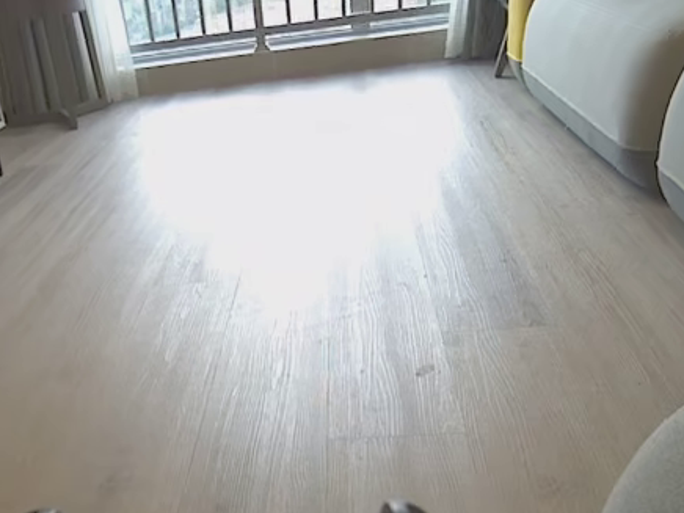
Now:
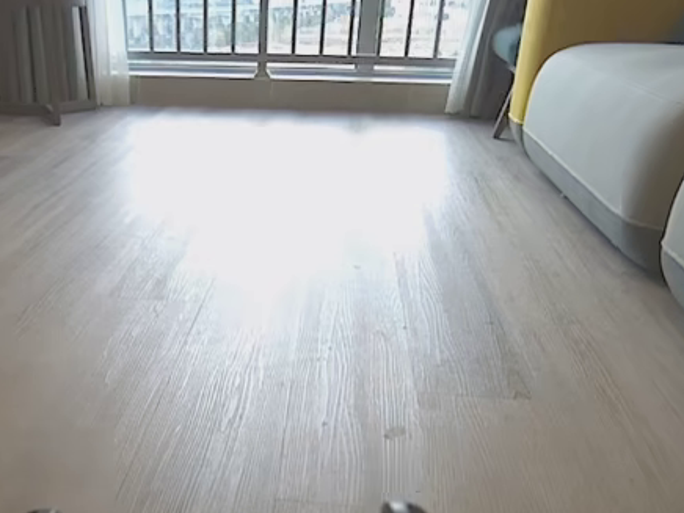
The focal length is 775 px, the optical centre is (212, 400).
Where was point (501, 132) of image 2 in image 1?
[502, 70]
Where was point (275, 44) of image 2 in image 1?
[270, 10]
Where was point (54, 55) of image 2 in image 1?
[61, 61]
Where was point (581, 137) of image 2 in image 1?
[574, 71]
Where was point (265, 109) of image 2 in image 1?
[270, 80]
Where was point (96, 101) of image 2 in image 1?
[107, 98]
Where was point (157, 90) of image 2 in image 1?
[163, 78]
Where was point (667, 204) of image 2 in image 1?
[658, 128]
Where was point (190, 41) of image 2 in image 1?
[190, 25]
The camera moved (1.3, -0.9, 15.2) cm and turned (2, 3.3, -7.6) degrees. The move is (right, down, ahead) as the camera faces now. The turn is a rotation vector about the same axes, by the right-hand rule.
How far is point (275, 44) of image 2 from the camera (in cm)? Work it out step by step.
Same point in image 1: (270, 10)
Lens distortion: small
Without the rotation = (270, 10) rotated by (-2, -3.3, 7.6) degrees = (273, 53)
Shift in y = 53 - 44 = 9 px, too small to triangulate
Depth by eye ≈ 325.1 cm
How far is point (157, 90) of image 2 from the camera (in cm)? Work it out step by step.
Same point in image 1: (163, 78)
Lens distortion: small
Without the rotation = (163, 78) rotated by (-2, -3.3, 7.6) degrees = (160, 102)
Shift in y = 102 - 90 = 12 px
Pixels from centre = 102 - 400 = -298 px
Depth = (focal length × move down - pixels from centre × move ahead) / shift = (775 × (-0.9) - (-298) × 15.2) / 12 = (-697.5 - (-4529.6)) / 12 = 3832.1 / 12 = 319.3 cm
